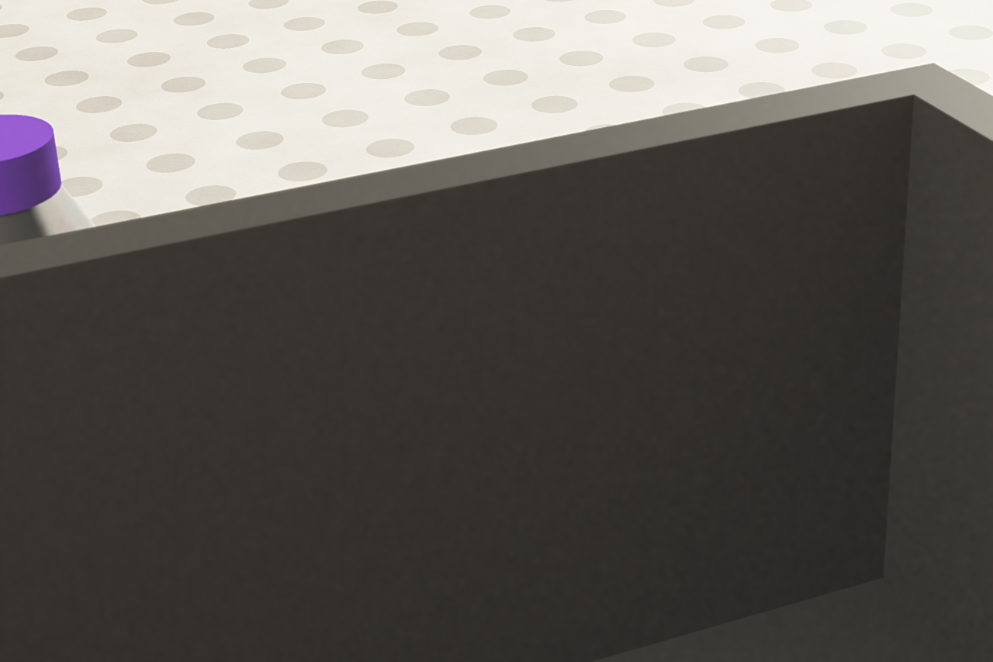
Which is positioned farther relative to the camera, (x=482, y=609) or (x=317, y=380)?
(x=482, y=609)

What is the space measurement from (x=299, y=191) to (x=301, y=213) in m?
0.01

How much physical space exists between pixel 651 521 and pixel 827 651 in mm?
50

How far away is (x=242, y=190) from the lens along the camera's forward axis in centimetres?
66.5

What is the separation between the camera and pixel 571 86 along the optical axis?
73.7 cm

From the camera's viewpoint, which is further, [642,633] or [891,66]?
[891,66]

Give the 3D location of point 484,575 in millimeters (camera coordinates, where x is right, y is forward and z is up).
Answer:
(-2, 407, -50)

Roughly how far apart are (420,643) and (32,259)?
0.388 feet

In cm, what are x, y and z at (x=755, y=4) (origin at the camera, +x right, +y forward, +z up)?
(10.5, 81.0, 13.3)

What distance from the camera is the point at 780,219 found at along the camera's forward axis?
39.7cm

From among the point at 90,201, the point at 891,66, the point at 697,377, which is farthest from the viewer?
the point at 891,66

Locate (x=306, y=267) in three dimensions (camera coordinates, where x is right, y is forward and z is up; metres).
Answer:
(-0.034, 0.360, 0.012)

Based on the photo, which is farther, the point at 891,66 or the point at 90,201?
the point at 891,66

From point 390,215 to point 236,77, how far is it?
1.353 feet

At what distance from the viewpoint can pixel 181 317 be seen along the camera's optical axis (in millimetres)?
355

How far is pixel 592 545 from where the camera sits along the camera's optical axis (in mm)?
414

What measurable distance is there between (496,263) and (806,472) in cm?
9.5

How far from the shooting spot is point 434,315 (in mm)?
375

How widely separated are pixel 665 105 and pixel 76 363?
0.40m

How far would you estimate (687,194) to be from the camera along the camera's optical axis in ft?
1.26

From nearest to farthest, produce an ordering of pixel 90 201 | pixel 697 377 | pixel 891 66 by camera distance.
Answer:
1. pixel 697 377
2. pixel 90 201
3. pixel 891 66

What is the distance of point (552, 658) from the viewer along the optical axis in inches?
16.67

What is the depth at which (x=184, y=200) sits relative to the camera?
0.66m
